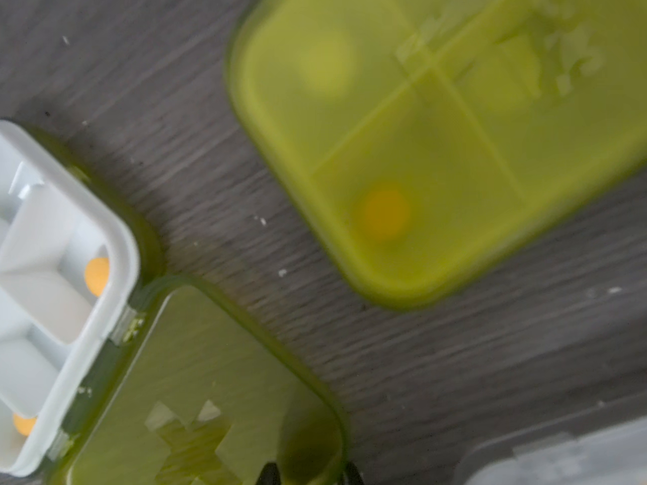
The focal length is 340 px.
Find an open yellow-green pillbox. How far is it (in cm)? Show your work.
Pixel: (6, 306)
Edge pixels: (3, 472), (183, 275)
Size in the image = √((183 - 3)² + (472 - 275)²) = 267 px
Real size ≈ 8.9 cm
Distance = focal length · real size / size in the image = 340 · 8.9 / 267 = 11.3 cm
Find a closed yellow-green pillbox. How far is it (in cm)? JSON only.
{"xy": [478, 113], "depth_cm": 7.1}
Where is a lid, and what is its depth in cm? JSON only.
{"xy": [195, 415], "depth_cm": 10.6}
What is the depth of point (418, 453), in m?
0.091
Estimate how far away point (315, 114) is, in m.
0.078
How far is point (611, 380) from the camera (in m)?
0.077
